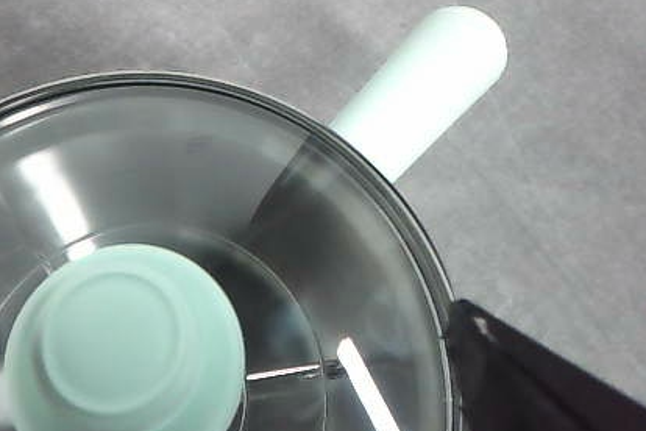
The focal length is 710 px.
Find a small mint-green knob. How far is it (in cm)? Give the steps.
Pixel: (124, 358)
Edge pixels: (8, 393), (242, 344)
Size in pixels = √((242 − 8)² + (393 − 344)²) = 239 px
Actual size ≈ 4.6 cm
Distance = focal length × actual size ÷ size in pixels = 710 × 4.6 ÷ 239 = 13.7 cm
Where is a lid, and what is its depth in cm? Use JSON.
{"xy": [197, 169], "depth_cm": 19.2}
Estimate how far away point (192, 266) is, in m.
0.14
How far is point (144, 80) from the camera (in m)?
0.19
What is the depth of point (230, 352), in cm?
14.3
